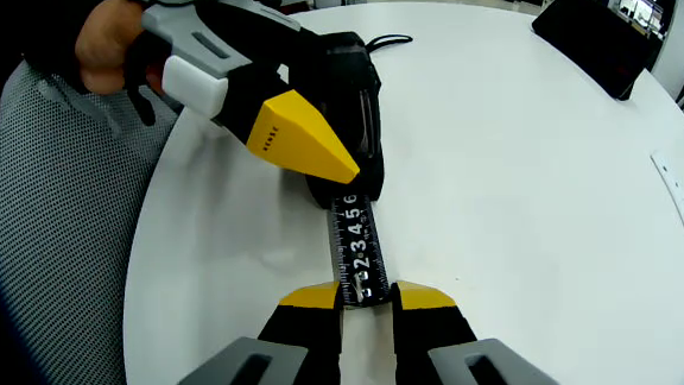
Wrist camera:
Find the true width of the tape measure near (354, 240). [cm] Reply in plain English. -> I'd say 2.3 cm.
